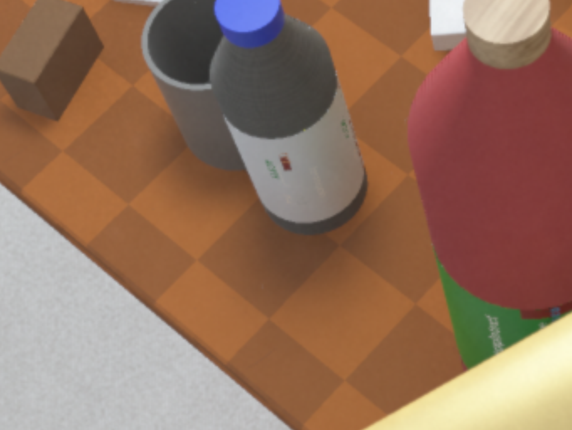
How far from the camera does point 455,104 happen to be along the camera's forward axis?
564 millimetres

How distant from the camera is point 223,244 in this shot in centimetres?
86.5

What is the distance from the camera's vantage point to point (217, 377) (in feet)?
5.62

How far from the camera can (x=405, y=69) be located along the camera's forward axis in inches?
35.28

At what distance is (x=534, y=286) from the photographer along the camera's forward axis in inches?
24.53

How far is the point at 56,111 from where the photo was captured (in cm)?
91.8

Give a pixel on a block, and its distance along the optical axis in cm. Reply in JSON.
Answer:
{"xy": [49, 57], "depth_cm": 89.4}
